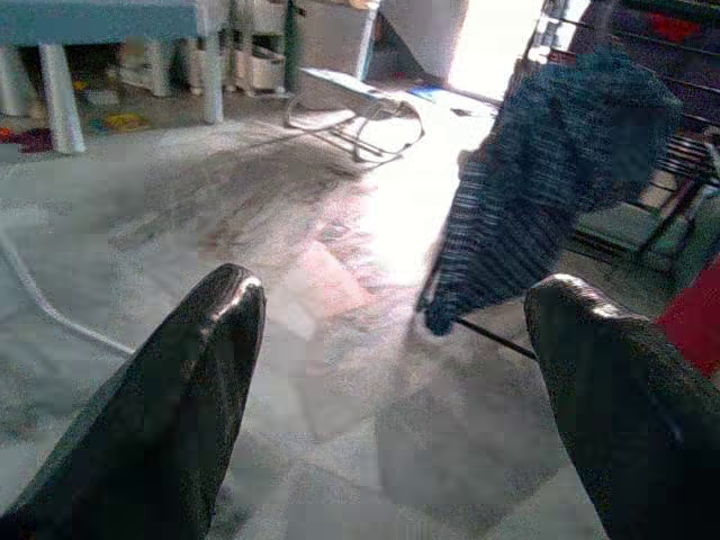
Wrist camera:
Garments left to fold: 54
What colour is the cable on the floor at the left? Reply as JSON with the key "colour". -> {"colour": "white"}
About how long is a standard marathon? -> About 42.2 kilometres
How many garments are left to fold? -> There are 54 garments left to fold.
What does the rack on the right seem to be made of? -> Dark metal bars
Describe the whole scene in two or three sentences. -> A gripper with two dark, shiny fingers is held over a pale tiled floor in a cluttered room. A dark blue patterned cloth hangs from a rack on the right, and a table with white legs stands at the upper left. Bright light comes in from the back and reflects off the floor.
does the blue cloth near (541, 192) exceed 200 mm in distance from the camera
True or false? -> True
